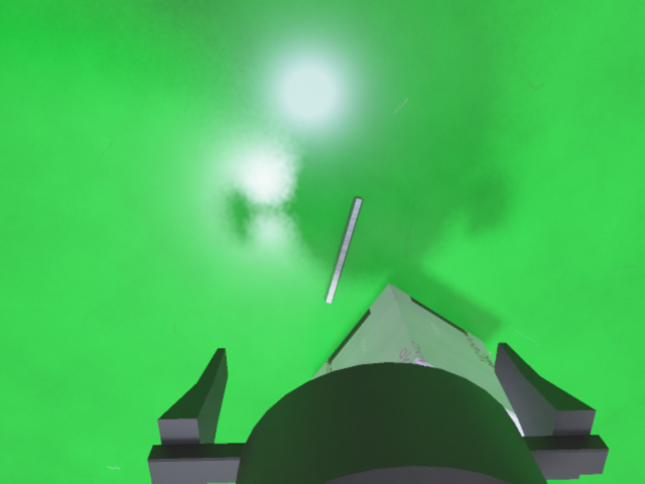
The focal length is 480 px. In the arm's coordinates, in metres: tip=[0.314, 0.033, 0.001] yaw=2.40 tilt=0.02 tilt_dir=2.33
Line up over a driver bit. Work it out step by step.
Driver bit: pixel (343, 248)
Going straight down, the gripper lands at: (343, 266)
Offset right in the image ≈ -0.001 m
Offset up in the image ≈ 0.011 m
Image right, in the arm's axes = (cos(yaw), sin(yaw)) = (cos(2.40), sin(2.40)) = (-0.737, 0.675)
Image up, in the arm's axes = (-sin(yaw), cos(yaw)) = (-0.675, -0.737)
Move = offset right × image right + offset up × image up = -0.001 × (-0.737, 0.675) + 0.011 × (-0.675, -0.737) = (-0.007, -0.009) m
Target = tip + move = (0.314, 0.033) + (-0.007, -0.009) = (0.307, 0.024) m
Distance to move = √((-0.007)² + (-0.009)²) = 0.011 m
Already lined up (within 0.02 m)? 0.011 < 0.02, so yes
